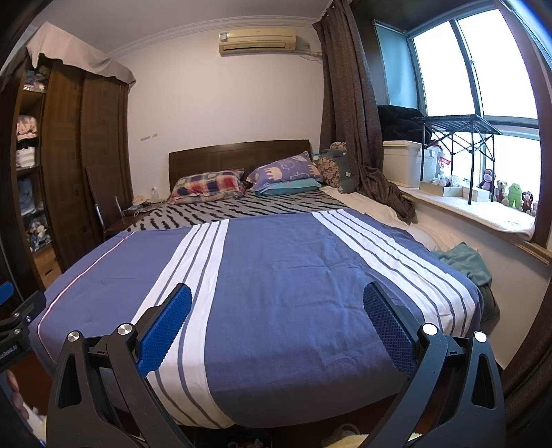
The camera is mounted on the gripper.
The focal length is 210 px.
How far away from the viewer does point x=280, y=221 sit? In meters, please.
around 1.059 meters
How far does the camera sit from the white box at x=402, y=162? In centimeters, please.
around 119.9 centimeters
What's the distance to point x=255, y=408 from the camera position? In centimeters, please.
around 28.8 centimeters
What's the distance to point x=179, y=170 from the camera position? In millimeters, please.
around 1980 millimeters
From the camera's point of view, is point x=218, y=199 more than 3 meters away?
nope
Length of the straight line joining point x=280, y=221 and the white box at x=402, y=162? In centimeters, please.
around 93.0 centimeters
